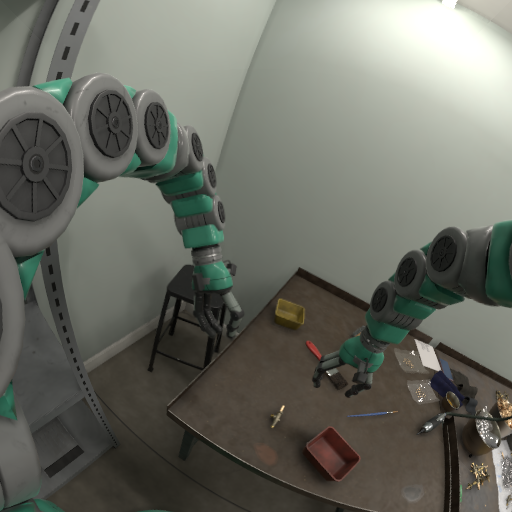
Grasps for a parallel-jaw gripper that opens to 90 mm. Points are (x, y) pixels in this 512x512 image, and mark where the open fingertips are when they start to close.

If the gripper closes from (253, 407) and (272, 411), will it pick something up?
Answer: No

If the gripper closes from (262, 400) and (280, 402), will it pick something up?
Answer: No

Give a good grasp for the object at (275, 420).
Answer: [[266, 413], [282, 420]]

